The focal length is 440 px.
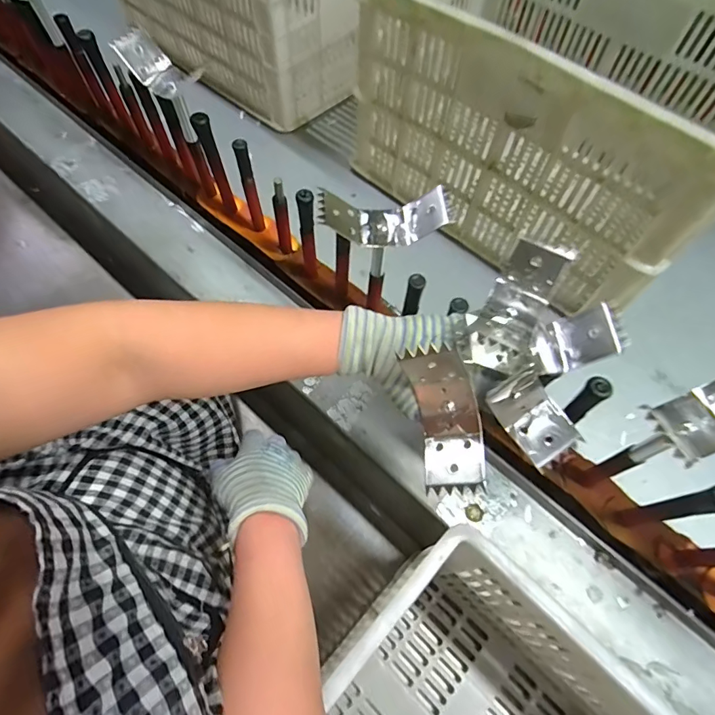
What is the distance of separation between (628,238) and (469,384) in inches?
10.72

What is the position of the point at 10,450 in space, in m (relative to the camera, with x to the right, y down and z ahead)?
(-0.216, 0.058, 0.275)

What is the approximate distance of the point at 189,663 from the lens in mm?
264

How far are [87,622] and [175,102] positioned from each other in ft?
1.689

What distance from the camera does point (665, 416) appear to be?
330mm

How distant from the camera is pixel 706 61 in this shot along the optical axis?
526mm

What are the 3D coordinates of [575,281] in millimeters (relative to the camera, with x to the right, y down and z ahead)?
(271, -95, 546)

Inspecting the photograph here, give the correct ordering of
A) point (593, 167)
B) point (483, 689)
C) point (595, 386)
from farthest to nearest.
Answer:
point (483, 689) → point (593, 167) → point (595, 386)

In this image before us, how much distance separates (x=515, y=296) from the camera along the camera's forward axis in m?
0.373

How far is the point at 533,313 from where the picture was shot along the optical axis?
0.371 meters

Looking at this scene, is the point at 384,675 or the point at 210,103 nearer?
the point at 384,675

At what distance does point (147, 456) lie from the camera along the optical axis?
1.646 ft

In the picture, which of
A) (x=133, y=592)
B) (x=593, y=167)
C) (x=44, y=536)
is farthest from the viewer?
(x=593, y=167)

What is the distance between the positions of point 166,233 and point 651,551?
0.705 meters

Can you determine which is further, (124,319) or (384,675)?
(384,675)

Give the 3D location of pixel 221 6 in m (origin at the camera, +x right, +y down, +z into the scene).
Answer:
(-0.199, -0.513, 0.643)

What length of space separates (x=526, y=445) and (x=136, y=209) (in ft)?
2.044

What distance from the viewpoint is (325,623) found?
55.8cm

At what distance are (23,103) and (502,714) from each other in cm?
112.8

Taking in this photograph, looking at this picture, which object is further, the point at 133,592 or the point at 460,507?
the point at 460,507

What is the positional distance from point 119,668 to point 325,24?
803 millimetres

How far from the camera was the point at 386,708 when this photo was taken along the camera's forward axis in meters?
0.518

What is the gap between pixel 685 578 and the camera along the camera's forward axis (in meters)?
0.423
